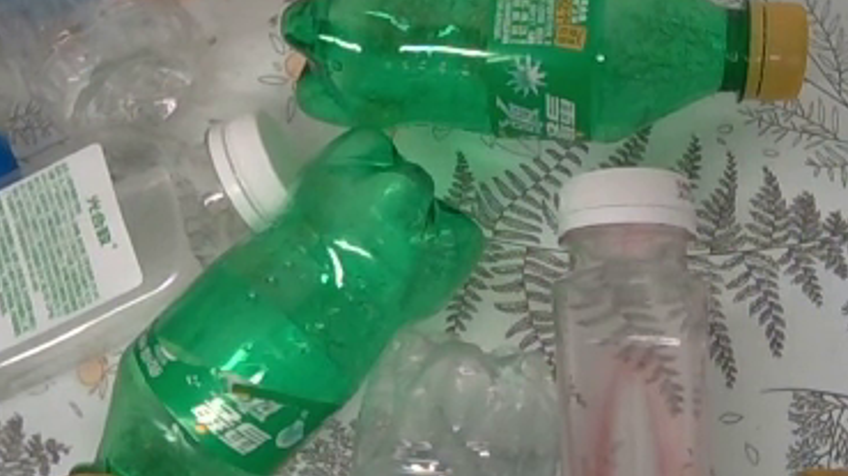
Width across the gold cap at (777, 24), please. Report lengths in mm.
17 millimetres.

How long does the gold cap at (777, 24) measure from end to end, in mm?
28 millimetres.

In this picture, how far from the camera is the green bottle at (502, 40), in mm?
266 millimetres.

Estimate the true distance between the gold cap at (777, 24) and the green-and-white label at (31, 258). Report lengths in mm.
247 millimetres.

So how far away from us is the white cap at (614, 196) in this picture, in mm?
256 millimetres.

